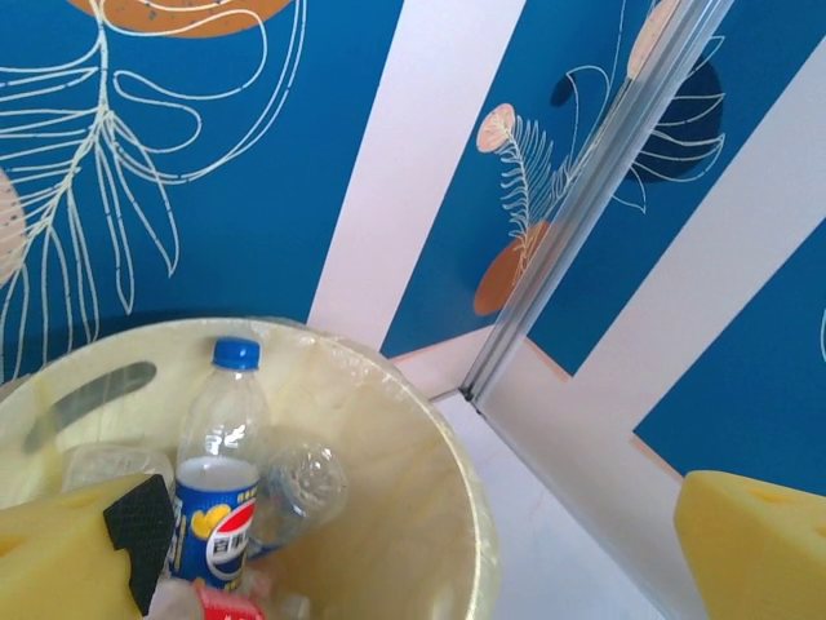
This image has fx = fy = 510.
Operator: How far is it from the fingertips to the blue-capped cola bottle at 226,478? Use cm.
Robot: 28.4 cm
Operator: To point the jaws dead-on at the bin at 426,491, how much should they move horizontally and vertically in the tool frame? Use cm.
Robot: right by 0.6 cm; down by 18.8 cm
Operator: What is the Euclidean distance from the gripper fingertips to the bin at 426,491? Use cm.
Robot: 26.5 cm
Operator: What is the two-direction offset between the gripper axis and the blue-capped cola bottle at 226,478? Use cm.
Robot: left by 12.8 cm; down by 17.5 cm
